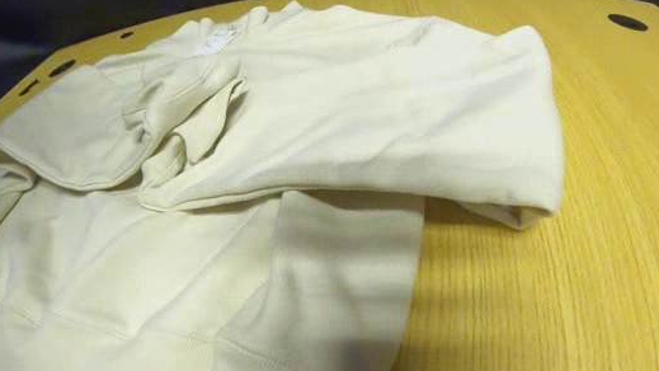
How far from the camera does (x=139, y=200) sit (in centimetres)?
25.0

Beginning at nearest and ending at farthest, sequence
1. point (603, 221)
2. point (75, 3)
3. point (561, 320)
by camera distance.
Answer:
1. point (561, 320)
2. point (603, 221)
3. point (75, 3)

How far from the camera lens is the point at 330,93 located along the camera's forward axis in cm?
29.4

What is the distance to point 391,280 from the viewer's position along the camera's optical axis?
0.175 metres

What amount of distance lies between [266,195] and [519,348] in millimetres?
157

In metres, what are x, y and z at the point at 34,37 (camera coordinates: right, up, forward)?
(-0.557, 0.346, 0.589)

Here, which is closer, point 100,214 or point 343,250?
point 343,250

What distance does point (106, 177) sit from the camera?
0.272 metres

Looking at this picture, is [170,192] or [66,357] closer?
[66,357]

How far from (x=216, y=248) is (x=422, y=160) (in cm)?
12.2

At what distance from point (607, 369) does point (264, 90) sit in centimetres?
30.7

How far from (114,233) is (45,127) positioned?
20.2 cm

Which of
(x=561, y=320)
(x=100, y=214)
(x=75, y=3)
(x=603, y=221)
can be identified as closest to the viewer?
(x=561, y=320)

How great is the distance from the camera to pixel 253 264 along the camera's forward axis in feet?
0.638

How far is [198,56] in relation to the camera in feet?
1.369

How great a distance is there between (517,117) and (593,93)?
131 mm

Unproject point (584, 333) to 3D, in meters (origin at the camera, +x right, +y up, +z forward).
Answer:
(0.115, -0.070, 0.143)

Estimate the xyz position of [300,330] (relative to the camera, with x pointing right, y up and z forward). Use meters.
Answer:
(-0.011, -0.067, 0.156)

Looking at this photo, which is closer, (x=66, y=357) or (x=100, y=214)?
(x=66, y=357)

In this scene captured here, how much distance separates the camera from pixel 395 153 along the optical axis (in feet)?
0.673

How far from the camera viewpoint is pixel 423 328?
162mm

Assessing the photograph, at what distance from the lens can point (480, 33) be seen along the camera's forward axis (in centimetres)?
34.5

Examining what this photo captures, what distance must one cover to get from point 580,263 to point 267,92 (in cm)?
25.7
